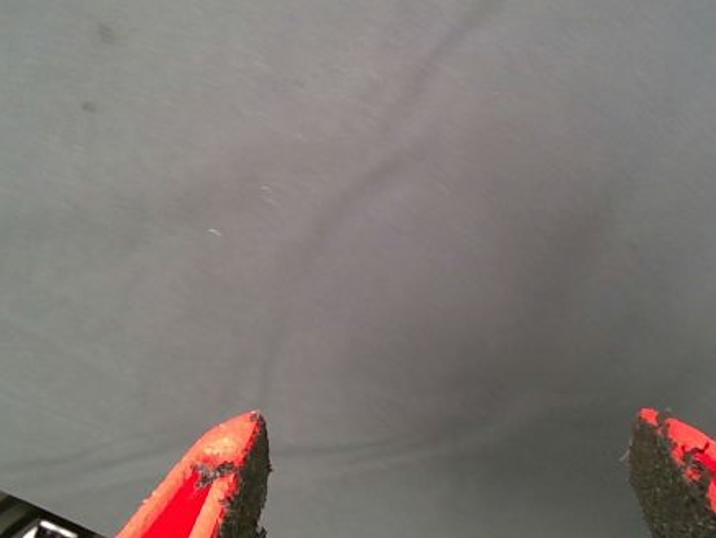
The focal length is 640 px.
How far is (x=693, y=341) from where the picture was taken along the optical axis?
0.669 ft

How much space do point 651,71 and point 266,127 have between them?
119 millimetres

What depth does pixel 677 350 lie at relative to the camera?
20.5 cm

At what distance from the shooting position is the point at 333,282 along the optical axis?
21.4cm

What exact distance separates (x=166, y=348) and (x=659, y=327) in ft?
0.56

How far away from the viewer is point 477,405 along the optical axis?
21.9cm

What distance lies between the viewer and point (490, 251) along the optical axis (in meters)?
0.20

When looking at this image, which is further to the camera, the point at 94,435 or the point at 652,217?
the point at 94,435

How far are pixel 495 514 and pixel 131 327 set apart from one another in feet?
0.48

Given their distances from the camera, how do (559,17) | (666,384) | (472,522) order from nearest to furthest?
(559,17) < (666,384) < (472,522)

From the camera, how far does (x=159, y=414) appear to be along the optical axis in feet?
0.77

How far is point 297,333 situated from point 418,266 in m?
0.05

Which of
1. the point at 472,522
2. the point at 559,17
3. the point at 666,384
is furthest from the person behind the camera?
the point at 472,522

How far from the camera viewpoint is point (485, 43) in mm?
189

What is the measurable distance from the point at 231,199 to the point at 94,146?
0.05 metres

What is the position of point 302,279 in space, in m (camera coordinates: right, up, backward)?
(-0.018, -0.004, -0.215)

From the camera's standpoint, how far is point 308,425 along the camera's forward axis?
0.748 ft

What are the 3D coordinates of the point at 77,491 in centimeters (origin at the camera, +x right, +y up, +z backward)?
(-10.7, -8.5, -24.4)

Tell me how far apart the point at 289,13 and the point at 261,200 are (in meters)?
0.06

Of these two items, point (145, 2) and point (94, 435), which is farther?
point (94, 435)

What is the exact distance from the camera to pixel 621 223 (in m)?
0.20

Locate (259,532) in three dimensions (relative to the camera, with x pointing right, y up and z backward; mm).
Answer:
(-13, -35, -84)

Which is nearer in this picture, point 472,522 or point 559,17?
point 559,17
